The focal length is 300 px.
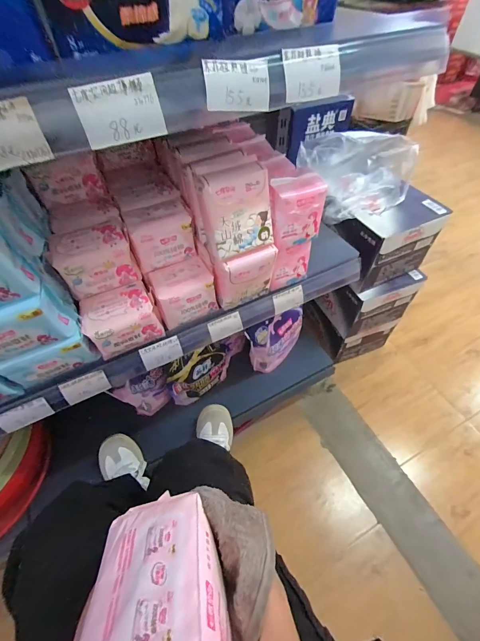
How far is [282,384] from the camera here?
0.906 metres

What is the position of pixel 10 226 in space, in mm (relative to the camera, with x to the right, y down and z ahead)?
(-267, -109, 352)

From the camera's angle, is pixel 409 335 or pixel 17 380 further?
pixel 409 335

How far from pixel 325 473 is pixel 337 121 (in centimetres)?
101.3

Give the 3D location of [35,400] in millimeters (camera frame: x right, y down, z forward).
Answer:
(-319, 124, 470)

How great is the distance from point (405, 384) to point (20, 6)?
1212 mm

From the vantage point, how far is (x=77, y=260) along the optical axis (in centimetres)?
42.0

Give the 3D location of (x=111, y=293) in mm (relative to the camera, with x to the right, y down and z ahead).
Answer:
(-202, -42, 475)

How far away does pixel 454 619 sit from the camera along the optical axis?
0.722 meters

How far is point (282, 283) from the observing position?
23.10 inches

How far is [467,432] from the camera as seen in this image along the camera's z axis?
3.171ft

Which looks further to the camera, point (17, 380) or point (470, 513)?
point (470, 513)

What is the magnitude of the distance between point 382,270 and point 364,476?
24.09 inches

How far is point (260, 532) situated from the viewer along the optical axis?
0.708 feet

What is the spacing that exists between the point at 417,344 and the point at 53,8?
1275mm

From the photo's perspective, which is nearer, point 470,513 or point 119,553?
point 119,553

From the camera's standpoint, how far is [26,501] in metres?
0.730

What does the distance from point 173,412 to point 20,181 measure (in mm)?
665

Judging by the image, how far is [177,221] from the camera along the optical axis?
466mm

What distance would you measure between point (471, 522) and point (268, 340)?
0.736 metres

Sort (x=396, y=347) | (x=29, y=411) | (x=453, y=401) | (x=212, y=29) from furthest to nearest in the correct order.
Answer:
(x=396, y=347), (x=453, y=401), (x=29, y=411), (x=212, y=29)

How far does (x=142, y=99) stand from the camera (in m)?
0.270

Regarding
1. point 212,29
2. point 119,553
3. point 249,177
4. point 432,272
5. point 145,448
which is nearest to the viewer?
point 119,553
